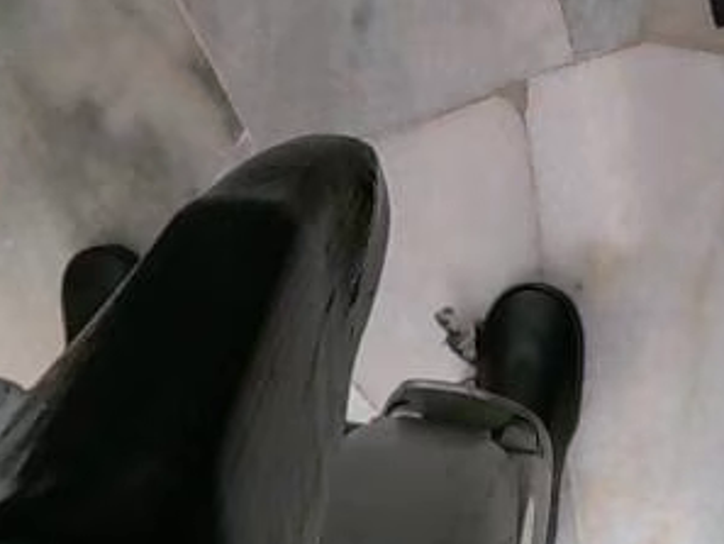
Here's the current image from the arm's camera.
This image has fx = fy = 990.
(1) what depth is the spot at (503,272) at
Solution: about 25.2 inches
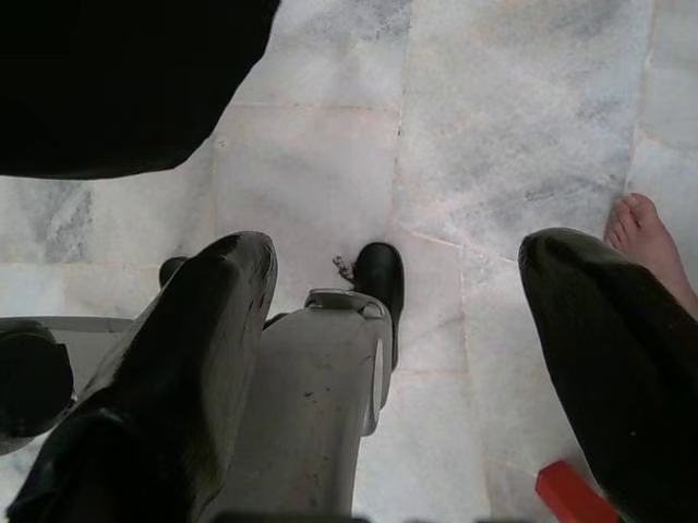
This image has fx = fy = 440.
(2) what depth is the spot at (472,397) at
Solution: about 24.5 inches
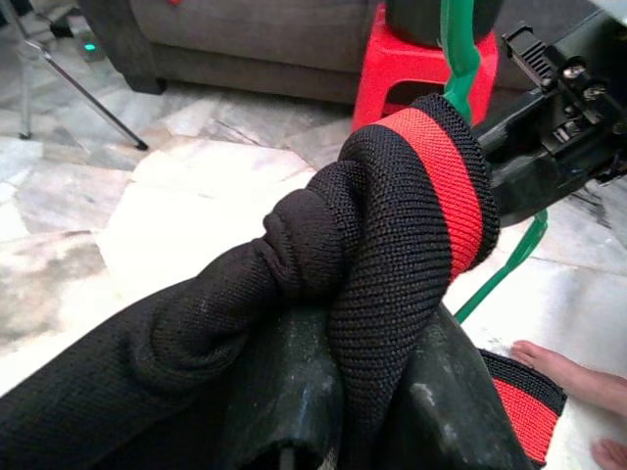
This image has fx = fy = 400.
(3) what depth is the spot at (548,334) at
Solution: about 35.0 inches
